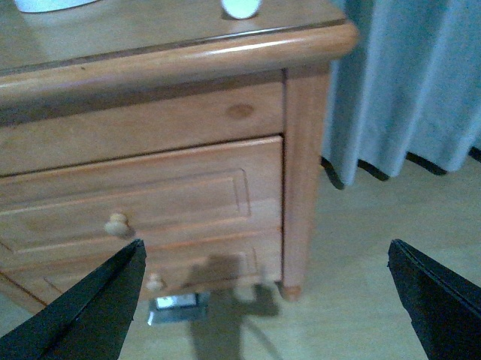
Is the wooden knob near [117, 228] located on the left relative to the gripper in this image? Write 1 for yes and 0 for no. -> 1
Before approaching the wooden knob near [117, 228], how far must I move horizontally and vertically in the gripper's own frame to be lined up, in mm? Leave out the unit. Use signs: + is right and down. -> -154, 153
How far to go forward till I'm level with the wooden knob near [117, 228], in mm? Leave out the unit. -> 202
